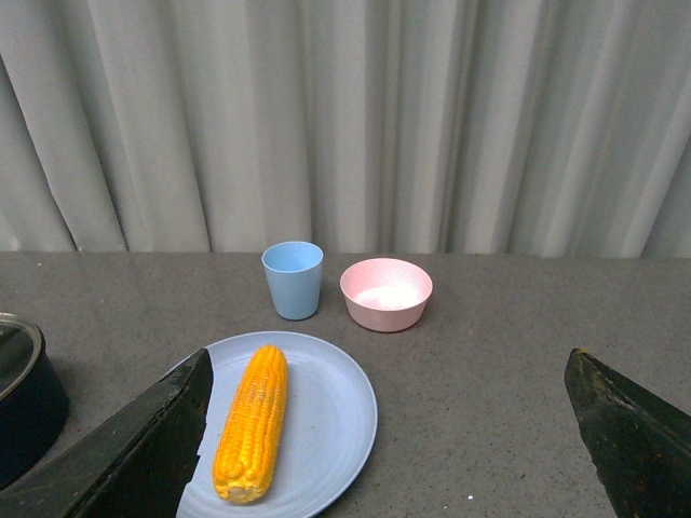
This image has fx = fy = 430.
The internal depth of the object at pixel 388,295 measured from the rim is 4.1 cm.
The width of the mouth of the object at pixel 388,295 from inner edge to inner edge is 11.1 cm.
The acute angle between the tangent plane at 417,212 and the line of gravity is 1°.
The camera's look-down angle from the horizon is 30°.
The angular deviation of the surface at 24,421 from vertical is 5°.
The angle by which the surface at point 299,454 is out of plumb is 88°.
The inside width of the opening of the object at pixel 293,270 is 7.1 cm.
